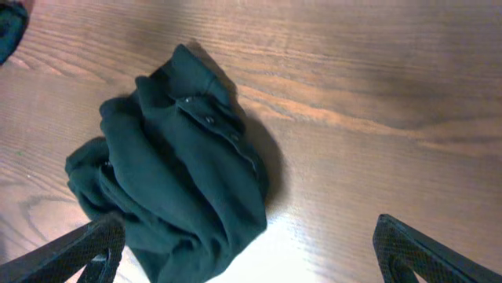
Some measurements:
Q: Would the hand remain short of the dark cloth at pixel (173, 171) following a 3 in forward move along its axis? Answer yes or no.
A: yes
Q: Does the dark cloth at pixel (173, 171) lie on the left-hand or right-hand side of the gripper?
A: Left, no doubt.
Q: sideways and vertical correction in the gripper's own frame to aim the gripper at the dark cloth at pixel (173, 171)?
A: Move 3.1 in to the left and 2.8 in down.
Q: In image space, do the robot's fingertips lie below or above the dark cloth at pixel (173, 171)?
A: The robot's fingertips appear below the dark cloth at pixel (173, 171) in the picture.
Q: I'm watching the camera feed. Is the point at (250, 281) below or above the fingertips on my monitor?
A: The point at (250, 281) appears below the fingertips in the image.
